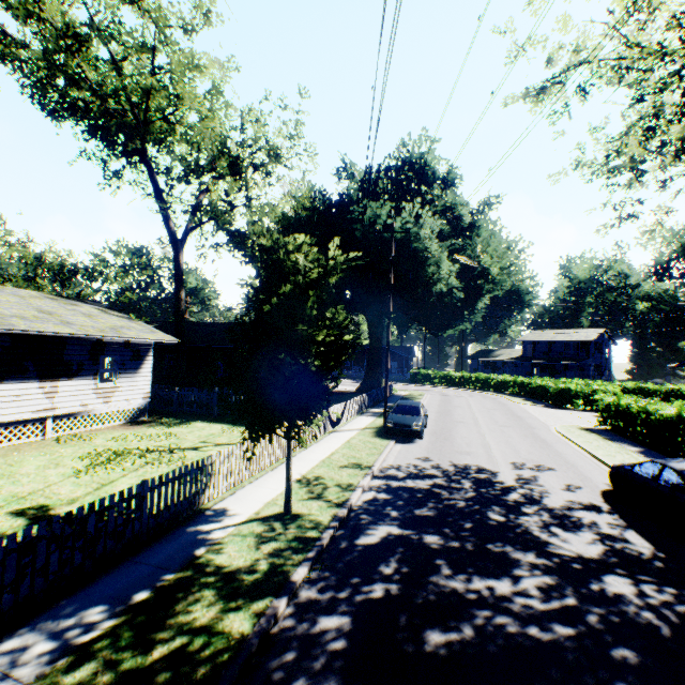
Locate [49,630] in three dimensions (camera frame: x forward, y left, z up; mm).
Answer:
(4766, 4073, -4014)

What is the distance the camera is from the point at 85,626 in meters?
4.86

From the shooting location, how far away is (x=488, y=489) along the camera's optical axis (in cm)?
1098

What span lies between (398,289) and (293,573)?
93.2 feet

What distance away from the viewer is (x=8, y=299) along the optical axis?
15.3 metres

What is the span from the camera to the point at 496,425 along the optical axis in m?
22.2

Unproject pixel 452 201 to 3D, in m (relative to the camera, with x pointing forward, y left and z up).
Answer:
(36.22, -11.60, 14.88)

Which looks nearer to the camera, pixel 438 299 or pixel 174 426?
pixel 174 426

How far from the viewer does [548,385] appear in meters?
34.6

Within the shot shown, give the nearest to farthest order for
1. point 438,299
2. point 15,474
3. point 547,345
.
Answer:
point 15,474 < point 438,299 < point 547,345

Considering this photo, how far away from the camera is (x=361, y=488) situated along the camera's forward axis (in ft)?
34.0

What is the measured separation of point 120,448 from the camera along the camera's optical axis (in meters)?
13.6

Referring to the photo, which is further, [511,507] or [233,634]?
[511,507]

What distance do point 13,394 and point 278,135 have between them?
2578 cm

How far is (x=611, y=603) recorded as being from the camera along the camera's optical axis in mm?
5941

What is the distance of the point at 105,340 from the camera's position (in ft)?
55.4

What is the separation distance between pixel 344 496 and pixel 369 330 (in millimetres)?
29724

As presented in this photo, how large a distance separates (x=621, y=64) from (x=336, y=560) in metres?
22.6

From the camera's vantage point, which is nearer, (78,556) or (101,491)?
(78,556)

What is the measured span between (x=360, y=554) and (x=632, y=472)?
8857mm

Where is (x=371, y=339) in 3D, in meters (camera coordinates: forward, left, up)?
(38.47, -3.31, 0.30)

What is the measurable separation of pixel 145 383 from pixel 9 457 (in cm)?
731

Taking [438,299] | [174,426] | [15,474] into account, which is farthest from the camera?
[438,299]
